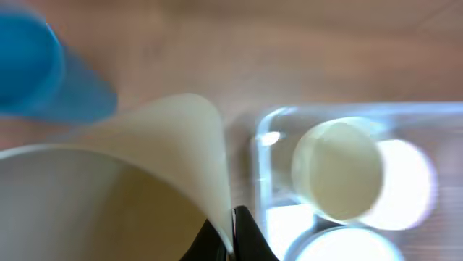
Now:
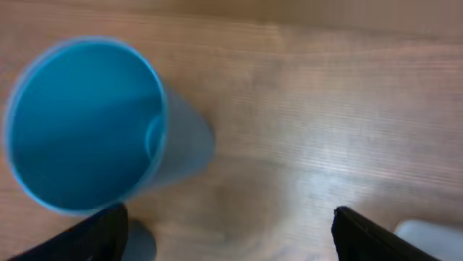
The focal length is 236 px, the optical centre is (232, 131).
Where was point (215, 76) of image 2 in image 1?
[110, 35]
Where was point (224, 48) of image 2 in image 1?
[115, 11]
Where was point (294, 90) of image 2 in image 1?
[177, 43]
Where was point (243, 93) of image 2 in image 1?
[136, 48]
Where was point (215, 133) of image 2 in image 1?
[116, 82]
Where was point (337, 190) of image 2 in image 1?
[215, 115]
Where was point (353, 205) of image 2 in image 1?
[227, 124]
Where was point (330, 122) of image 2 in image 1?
[206, 66]
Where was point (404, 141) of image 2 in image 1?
[257, 75]
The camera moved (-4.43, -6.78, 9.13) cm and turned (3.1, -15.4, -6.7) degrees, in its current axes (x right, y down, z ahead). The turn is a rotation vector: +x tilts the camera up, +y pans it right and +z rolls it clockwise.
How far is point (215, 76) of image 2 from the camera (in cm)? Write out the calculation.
In image 1: (110, 35)
Lens distortion: small
Without the rotation = (110, 35) rotated by (-3.1, 15.4, 6.7) degrees = (193, 48)
Shift in y = 48 - 76 = -28 px
Pixels from centre = 48 - 131 = -83 px
Depth = (focal length * move down - pixels from centre * move ahead) / shift = (236 * (-6.78) - (-83) * 9.13) / (-28) = (-1600.08 - (-757.79)) / (-28) = -842.29 / (-28) = 30.1 cm
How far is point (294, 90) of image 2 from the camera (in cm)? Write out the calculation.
In image 1: (177, 43)
Lens distortion: small
Without the rotation = (177, 43) rotated by (-3.1, 15.4, 6.7) degrees = (251, 57)
Shift in x = 251 - 294 = -43 px
Pixels from centre = 251 - 232 = 19 px
Depth = (focal length * move right - pixels from centre * move ahead) / shift = (236 * (-4.43) - 19 * 9.13) / (-43) = (-1045.48 - 173.47) / (-43) = -1218.95 / (-43) = 28.3 cm
